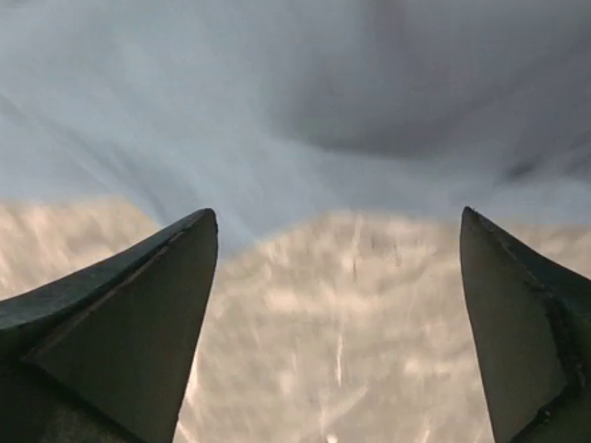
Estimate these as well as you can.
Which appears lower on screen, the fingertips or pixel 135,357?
pixel 135,357
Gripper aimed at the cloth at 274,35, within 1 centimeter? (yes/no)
no
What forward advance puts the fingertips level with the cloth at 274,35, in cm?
~7 centimeters
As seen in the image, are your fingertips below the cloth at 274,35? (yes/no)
yes
